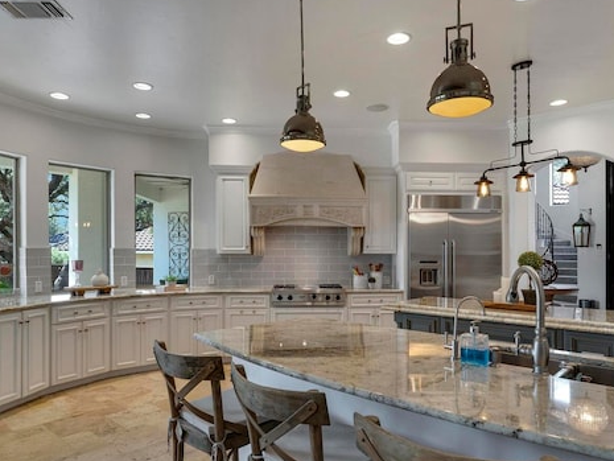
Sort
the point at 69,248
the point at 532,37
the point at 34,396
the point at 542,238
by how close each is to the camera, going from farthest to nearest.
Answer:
the point at 542,238 > the point at 69,248 > the point at 34,396 > the point at 532,37

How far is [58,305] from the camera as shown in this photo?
14.4 ft

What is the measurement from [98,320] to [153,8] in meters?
3.32

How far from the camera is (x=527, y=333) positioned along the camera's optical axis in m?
3.14

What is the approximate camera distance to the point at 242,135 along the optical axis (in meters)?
5.76

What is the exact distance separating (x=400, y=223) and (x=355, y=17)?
3.11 m

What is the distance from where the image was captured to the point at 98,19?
3019mm

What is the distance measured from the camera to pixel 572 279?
9.59 m

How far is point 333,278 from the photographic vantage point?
6.09 meters

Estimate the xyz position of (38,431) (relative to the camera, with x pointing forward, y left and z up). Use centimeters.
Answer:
(352, 214, -161)

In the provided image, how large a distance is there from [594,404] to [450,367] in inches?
20.8

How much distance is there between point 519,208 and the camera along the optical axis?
209 inches

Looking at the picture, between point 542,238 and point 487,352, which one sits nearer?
point 487,352

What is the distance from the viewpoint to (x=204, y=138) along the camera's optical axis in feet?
20.3

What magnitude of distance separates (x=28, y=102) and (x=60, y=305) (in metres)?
2.21

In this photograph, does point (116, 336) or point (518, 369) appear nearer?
point (518, 369)

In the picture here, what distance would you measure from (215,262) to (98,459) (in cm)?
326

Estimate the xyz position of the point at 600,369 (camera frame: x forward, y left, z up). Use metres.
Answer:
(1.95, -1.32, -0.63)

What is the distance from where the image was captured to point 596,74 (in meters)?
3.93

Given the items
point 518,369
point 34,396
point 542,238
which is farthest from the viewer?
point 542,238

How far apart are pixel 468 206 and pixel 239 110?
2985 mm

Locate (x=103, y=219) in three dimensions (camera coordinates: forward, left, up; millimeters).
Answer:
(5679, 2592, 131)

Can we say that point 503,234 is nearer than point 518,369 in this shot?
No
